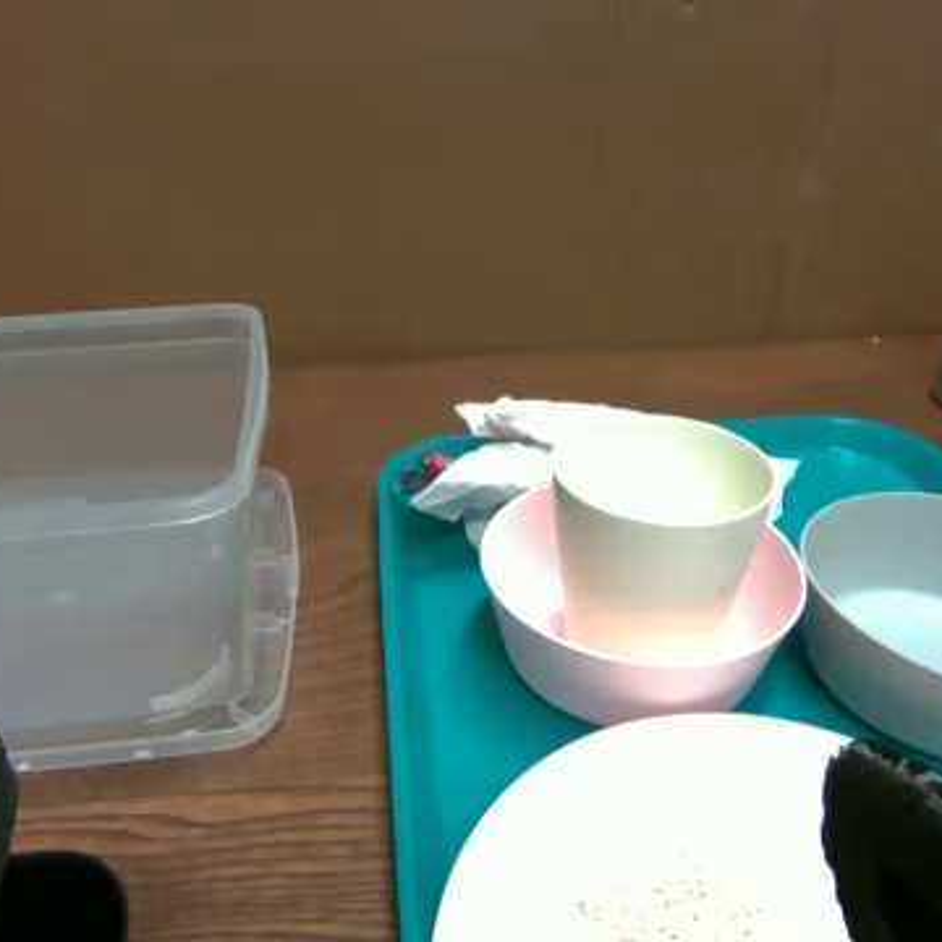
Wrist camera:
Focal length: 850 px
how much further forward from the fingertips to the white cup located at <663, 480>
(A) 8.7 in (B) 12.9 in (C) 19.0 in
A
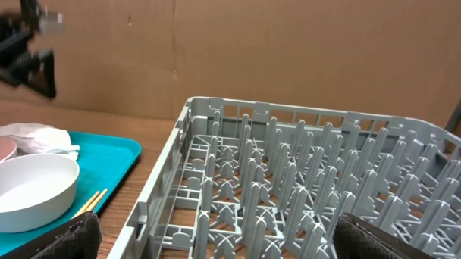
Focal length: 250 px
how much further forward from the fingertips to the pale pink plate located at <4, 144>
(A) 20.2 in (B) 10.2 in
B
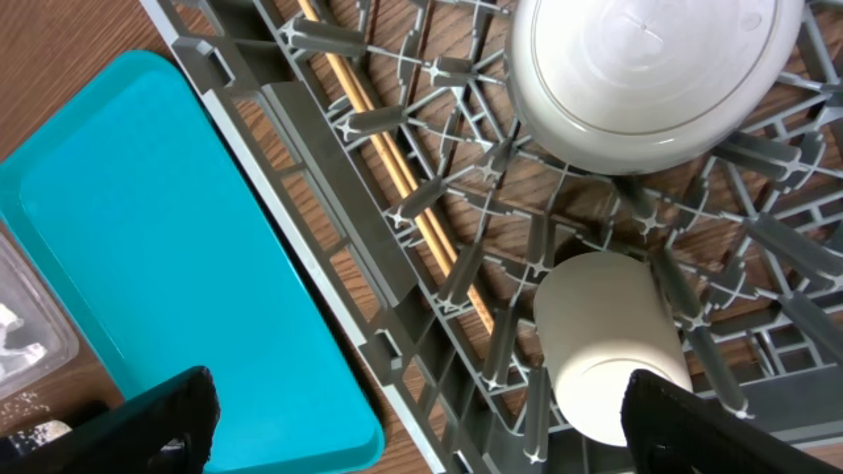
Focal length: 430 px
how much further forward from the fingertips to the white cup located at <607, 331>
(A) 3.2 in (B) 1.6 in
A
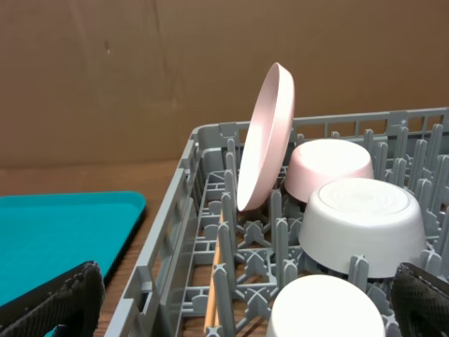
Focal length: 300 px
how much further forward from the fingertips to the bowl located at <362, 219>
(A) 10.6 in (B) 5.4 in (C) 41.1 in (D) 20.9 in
B
